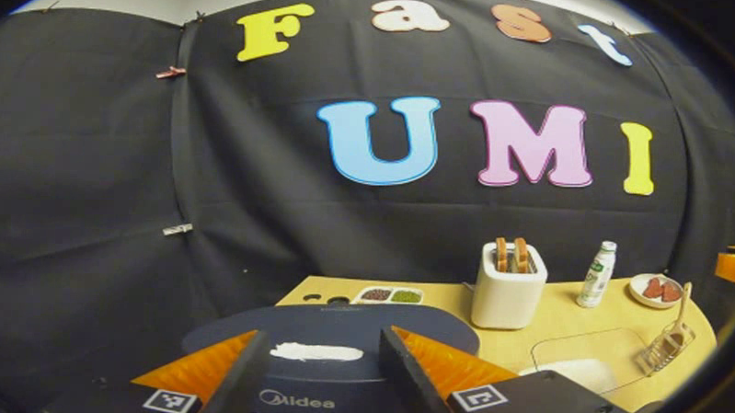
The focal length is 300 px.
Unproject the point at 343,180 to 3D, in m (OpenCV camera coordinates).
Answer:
(-0.066, -0.083, 0.826)

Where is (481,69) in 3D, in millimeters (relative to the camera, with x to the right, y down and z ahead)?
(331, -430, 691)

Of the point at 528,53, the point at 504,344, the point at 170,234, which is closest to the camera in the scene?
the point at 504,344

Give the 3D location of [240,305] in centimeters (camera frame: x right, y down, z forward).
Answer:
(-47.5, 43.0, 97.9)

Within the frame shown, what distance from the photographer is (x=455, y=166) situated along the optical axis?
2.519 ft

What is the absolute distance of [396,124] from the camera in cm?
77.1

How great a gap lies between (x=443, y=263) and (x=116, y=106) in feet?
3.75

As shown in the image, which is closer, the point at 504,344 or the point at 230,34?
the point at 504,344

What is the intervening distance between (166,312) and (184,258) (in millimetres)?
236

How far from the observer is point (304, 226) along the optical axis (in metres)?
0.87

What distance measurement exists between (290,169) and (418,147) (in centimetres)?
37.5

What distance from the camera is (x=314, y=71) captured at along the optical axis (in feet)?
2.53

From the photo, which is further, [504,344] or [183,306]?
[183,306]

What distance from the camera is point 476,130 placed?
2.415 feet

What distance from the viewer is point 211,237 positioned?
91.9 centimetres

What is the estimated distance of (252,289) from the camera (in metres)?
0.95

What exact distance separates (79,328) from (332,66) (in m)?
1.15

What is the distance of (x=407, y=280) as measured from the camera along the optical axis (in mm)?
862

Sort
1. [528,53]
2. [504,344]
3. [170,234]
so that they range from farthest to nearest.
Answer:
1. [170,234]
2. [528,53]
3. [504,344]

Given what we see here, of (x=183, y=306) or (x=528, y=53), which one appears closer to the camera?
(x=528, y=53)

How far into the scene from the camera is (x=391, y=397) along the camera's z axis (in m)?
0.12

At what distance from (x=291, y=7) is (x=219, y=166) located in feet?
2.20

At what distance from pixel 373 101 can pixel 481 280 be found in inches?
22.71
